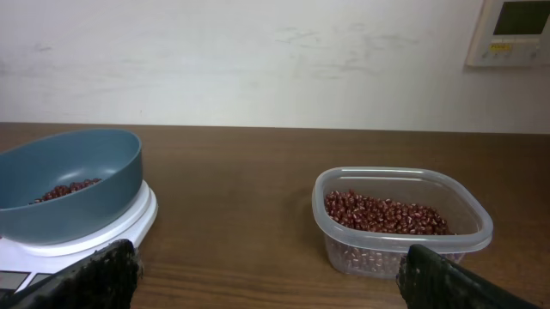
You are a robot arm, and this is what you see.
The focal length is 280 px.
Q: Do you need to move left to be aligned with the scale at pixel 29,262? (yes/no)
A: Yes
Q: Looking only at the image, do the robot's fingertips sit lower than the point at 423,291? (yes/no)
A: No
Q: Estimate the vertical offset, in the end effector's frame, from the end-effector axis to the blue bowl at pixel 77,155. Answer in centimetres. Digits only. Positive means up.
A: -8.6
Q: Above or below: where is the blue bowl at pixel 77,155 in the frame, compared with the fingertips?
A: Above
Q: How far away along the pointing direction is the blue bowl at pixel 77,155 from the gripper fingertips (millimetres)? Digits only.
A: 264
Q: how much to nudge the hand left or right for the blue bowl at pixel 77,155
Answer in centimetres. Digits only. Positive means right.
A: -26.4
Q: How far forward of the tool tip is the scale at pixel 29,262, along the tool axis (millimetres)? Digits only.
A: 136
